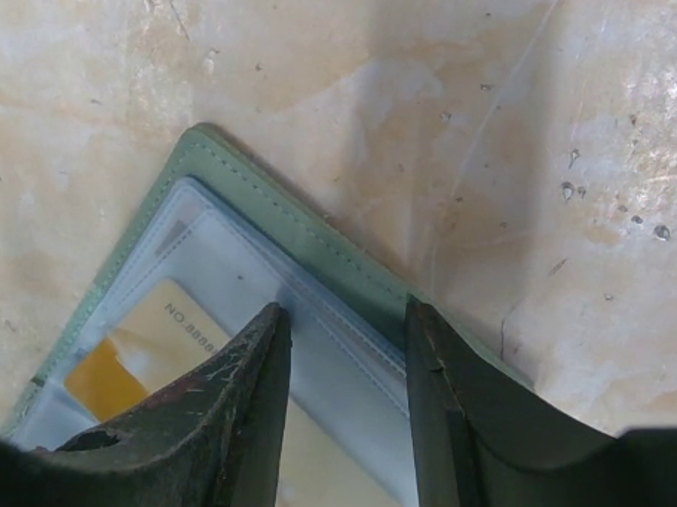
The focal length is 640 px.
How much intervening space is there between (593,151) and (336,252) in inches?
2.37

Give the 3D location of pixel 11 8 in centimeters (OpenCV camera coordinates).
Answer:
(-7.4, -5.6, 14.5)

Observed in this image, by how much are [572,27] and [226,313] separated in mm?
103

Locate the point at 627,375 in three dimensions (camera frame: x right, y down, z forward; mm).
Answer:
(67, 28, 146)

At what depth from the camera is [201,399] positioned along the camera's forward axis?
91 millimetres

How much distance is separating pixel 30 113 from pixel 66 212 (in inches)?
1.04

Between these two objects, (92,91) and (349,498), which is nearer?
(92,91)

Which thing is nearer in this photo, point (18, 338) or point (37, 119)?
point (37, 119)

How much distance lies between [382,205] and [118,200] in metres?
0.07

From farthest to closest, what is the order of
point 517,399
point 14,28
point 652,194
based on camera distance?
point 14,28 → point 652,194 → point 517,399

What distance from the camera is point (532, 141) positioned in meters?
0.13

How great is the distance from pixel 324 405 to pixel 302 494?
3.2 centimetres

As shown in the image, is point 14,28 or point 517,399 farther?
point 14,28

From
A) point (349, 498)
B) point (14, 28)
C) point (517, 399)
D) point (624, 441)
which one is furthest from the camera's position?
point (349, 498)

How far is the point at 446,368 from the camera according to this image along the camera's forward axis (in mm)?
100

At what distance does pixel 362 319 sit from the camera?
154 mm

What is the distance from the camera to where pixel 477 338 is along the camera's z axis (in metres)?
0.15

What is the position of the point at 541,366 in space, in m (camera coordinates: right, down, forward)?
(0.048, 0.027, 0.151)

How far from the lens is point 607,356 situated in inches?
5.71

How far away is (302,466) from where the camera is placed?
176mm

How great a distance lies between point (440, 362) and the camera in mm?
103

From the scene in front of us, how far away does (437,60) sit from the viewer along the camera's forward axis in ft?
0.41

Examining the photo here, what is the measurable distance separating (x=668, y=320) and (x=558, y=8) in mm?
71
